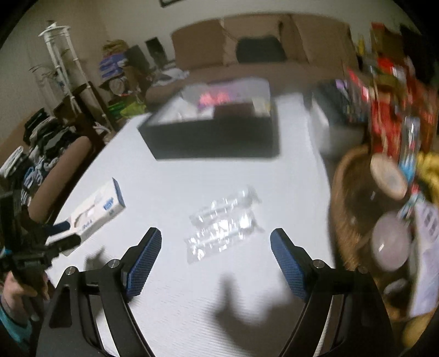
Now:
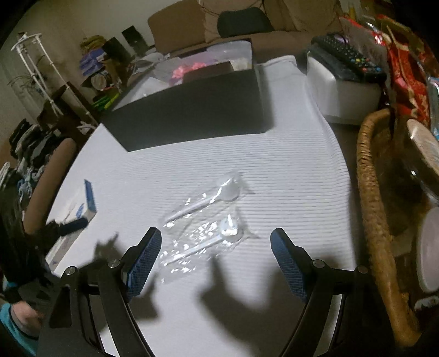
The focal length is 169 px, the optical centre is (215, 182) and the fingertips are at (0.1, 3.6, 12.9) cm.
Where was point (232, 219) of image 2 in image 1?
[248, 216]
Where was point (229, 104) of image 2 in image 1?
[249, 137]
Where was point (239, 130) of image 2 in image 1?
[252, 153]
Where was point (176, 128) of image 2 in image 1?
[204, 148]
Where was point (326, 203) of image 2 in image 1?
[312, 213]
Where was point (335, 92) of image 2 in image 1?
[328, 133]
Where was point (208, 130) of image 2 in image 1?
[227, 151]
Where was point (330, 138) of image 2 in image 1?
[320, 167]
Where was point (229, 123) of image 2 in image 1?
[246, 149]
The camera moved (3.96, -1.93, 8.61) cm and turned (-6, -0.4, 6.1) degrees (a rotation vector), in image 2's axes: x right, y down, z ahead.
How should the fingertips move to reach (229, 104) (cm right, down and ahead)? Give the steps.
In image 1: (249, 137)
Lens distortion: too large to triangulate
Depth by eye ≈ 23.2 cm
Right of the camera ≈ 2.0 cm
Down from the camera ≈ -11.5 cm
From the fingertips = (right, down, depth) - fingertips = (2.0, -11.5, 23.2) - (0.1, 3.6, 12.9) = (1.9, -15.1, 10.3) cm
Is that point where the fingertips would close? no
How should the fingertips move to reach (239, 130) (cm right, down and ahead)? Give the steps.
In image 1: (252, 153)
Lens distortion: too large to triangulate
Depth by eye ≈ 27.4 cm
Right of the camera ≈ 3.9 cm
Down from the camera ≈ -8.7 cm
From the fingertips = (right, down, depth) - fingertips = (3.9, -8.7, 27.4) - (0.1, 3.6, 12.9) = (3.8, -12.3, 14.5) cm
Is that point where the fingertips would close? no
